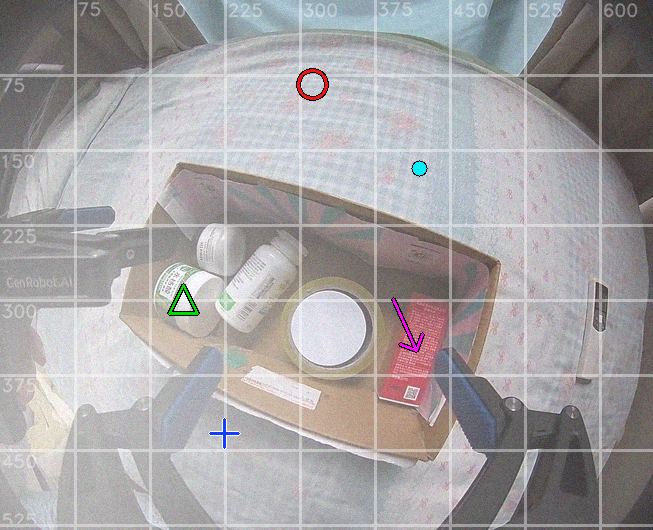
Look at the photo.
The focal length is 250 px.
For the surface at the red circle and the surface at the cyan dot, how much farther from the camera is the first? About 4.4 centimetres.
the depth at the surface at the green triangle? That's 21.0 centimetres.
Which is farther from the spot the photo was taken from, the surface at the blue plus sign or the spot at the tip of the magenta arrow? Looks like the surface at the blue plus sign.
